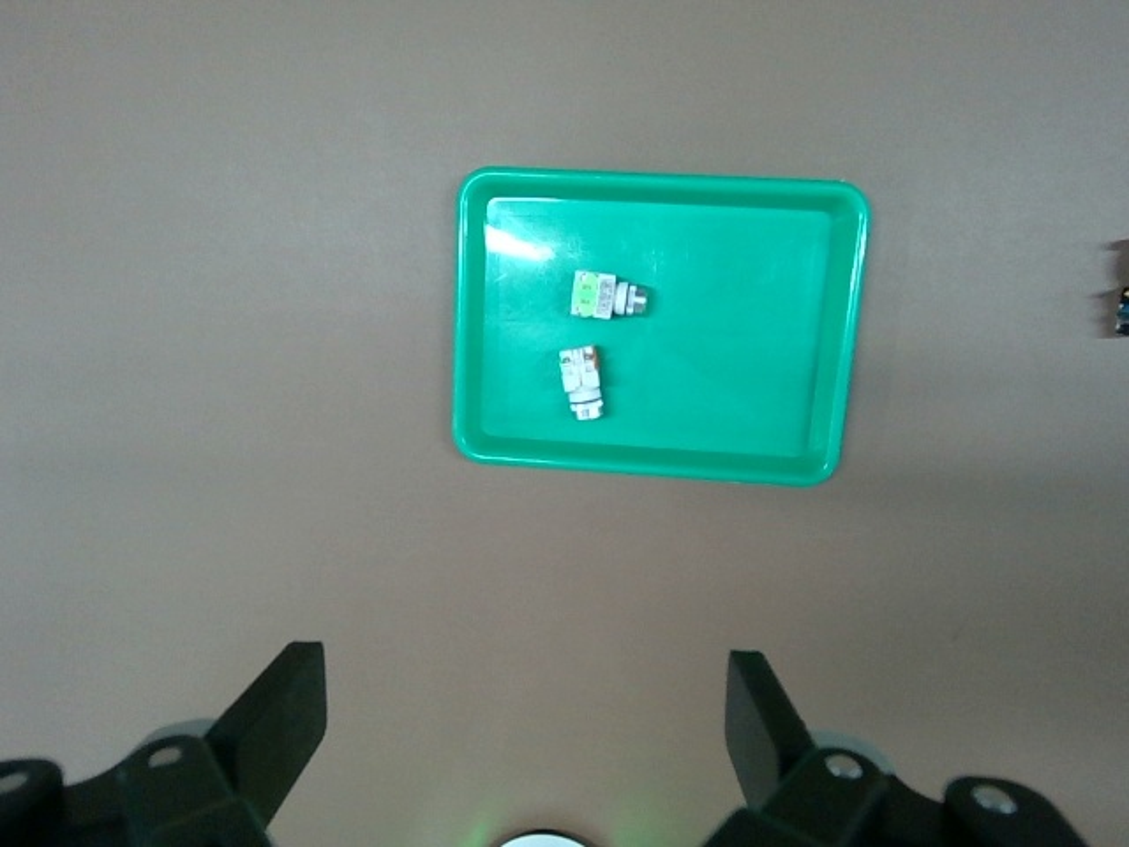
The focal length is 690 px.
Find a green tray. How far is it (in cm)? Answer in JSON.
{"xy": [727, 380], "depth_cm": 60.6}
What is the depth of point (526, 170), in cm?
56.7
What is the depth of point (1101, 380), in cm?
58.1
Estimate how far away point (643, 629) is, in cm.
66.1
